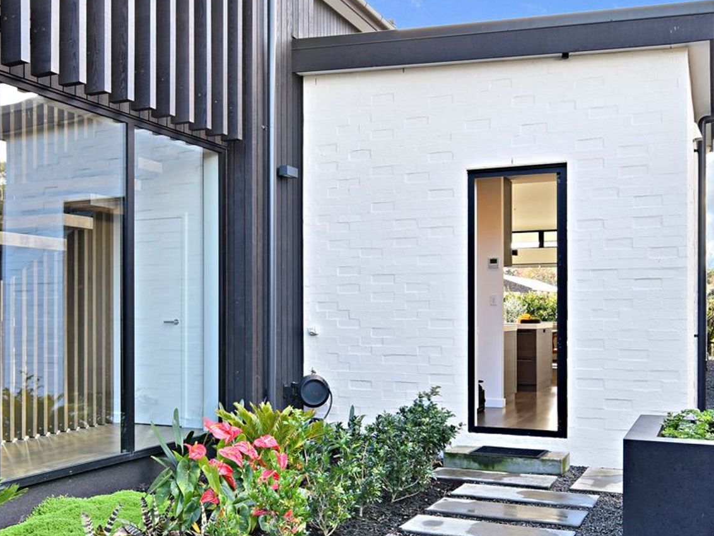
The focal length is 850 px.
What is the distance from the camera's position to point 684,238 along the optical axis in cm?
590

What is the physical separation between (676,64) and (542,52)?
88cm

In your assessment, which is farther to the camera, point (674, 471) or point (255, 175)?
point (255, 175)

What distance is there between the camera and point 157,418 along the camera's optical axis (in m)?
5.44

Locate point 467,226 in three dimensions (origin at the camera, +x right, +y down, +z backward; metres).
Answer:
(0.79, -0.30, -6.31)

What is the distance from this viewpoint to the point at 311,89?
679 cm

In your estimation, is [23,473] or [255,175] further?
[255,175]

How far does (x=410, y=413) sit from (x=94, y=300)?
2064mm

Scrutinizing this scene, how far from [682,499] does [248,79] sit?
159 inches

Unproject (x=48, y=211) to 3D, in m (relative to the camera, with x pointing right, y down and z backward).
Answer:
(-1.66, -0.30, -4.51)

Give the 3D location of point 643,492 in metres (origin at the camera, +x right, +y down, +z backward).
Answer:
(1.31, 1.04, -3.98)

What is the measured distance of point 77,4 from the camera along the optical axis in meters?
4.38

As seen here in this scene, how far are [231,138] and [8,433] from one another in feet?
8.90

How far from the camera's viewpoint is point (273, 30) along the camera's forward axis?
21.3 feet

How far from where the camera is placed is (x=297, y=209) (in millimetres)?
6695

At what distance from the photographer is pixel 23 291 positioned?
4.30 meters

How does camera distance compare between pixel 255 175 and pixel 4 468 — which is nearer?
pixel 4 468

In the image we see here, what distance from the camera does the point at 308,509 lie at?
4101 millimetres

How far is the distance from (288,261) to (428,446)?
1984mm

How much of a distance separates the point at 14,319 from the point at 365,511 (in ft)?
6.99

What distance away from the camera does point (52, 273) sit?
14.9 feet
